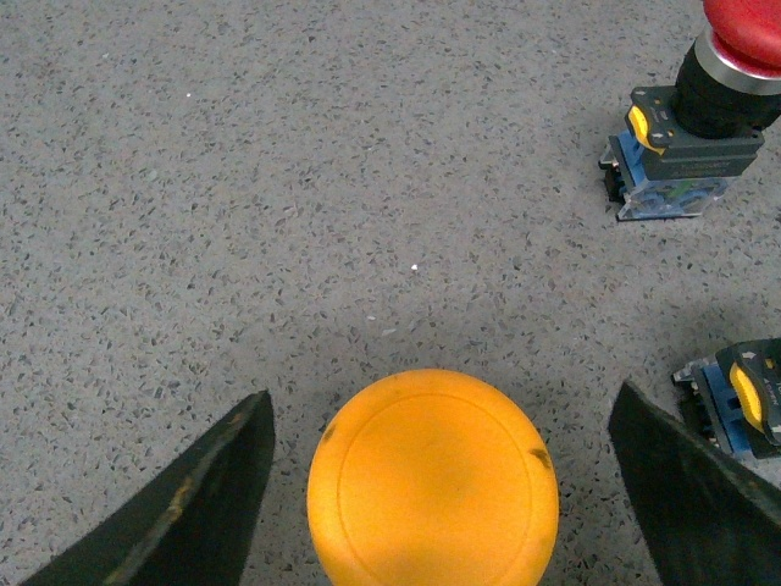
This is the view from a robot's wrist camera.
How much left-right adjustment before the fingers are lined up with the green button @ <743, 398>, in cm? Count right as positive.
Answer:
8
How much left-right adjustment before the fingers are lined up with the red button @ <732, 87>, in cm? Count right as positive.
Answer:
8
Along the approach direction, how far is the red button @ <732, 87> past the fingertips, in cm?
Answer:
6
